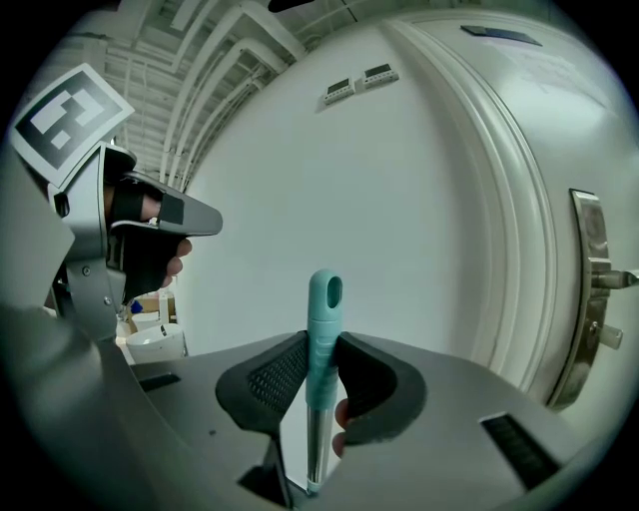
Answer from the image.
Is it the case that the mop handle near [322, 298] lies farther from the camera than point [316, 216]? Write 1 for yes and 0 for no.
0
